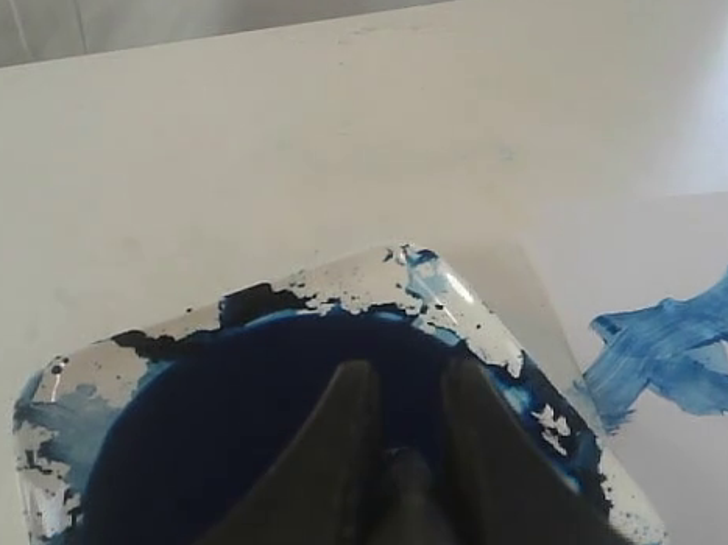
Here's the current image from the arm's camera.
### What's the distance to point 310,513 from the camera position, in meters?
approximately 0.078 m

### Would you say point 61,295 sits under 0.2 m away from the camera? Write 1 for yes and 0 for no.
0

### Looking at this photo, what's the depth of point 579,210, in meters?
approximately 0.513 m

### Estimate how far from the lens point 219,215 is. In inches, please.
approximately 19.8 in

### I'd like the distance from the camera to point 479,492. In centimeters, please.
approximately 8.4 cm

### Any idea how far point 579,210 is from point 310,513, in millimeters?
approximately 464 mm

